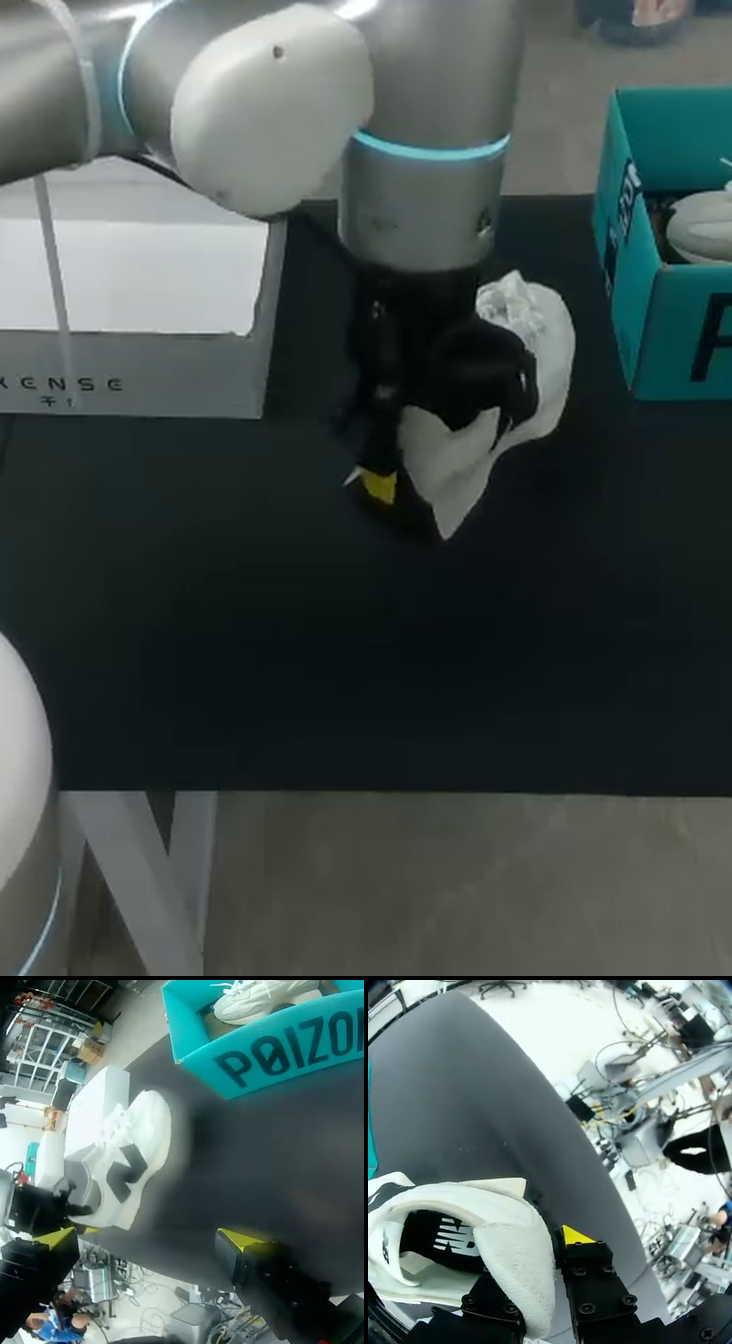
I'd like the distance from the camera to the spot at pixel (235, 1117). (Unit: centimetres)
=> about 36.8 cm
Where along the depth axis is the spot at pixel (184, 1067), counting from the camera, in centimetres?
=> about 27.2 cm
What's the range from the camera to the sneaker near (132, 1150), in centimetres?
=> about 32.4 cm
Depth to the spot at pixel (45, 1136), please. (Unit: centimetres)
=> about 99.7 cm
